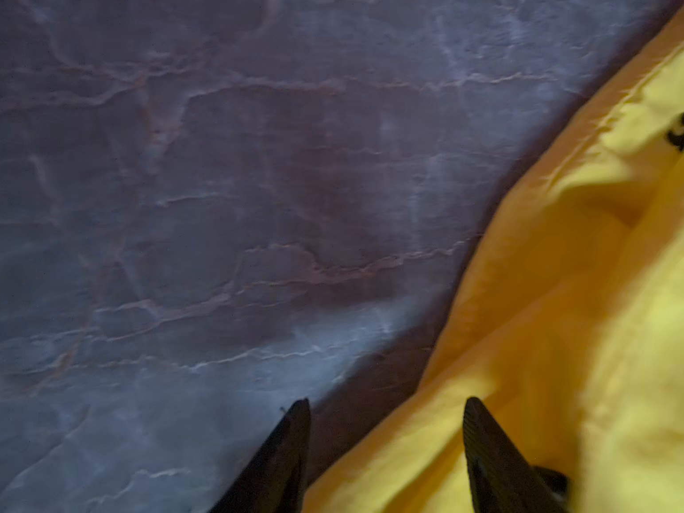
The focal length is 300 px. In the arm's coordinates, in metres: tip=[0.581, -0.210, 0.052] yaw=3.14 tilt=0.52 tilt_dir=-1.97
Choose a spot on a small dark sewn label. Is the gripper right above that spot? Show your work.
Small dark sewn label: pixel (680, 133)
Going straight down, the gripper lands at: (366, 374)
Gap right in the picture ≈ 0.146 m
Gap up in the picture ≈ 0.099 m
Picture right, in the arm's axes = (cos(yaw), sin(yaw)) = (cos(3.14), sin(3.14)) = (-1.000, 0.002)
Picture up, in the arm's axes = (-sin(yaw), cos(yaw)) = (-0.002, -1.000)
Move = gap right × picture right + gap up × picture up = 0.146 × (-1.000, 0.002) + 0.099 × (-0.002, -1.000) = (-0.146, -0.099) m
Target = tip + move = (0.581, -0.210) + (-0.146, -0.099) = (0.435, -0.309) m
Distance to move = √((-0.146)² + (-0.099)²) = 0.176 m
Lined up (within 0.02 m)? 0.176 ≥ 0.02, so no
